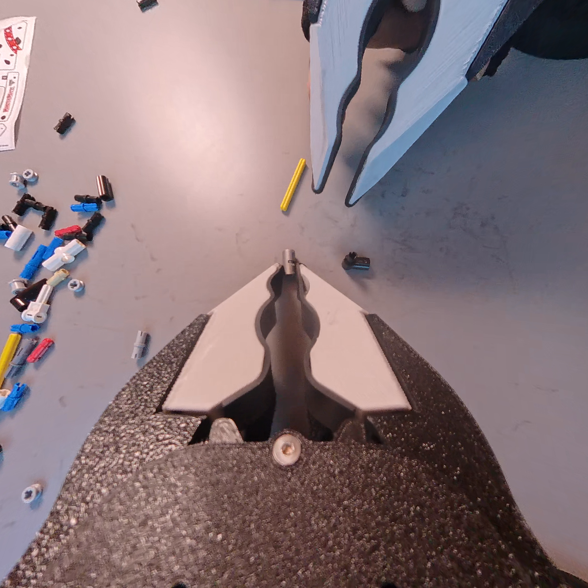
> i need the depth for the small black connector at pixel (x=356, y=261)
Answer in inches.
5.7 in.
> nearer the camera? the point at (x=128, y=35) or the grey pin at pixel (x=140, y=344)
The grey pin at pixel (x=140, y=344).
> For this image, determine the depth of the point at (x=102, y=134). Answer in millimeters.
184 mm.
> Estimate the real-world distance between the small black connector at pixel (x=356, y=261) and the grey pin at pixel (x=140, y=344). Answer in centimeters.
13.5 cm.
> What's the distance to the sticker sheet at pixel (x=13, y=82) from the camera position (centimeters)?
19.6 cm.
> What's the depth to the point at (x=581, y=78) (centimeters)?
17.6 cm.
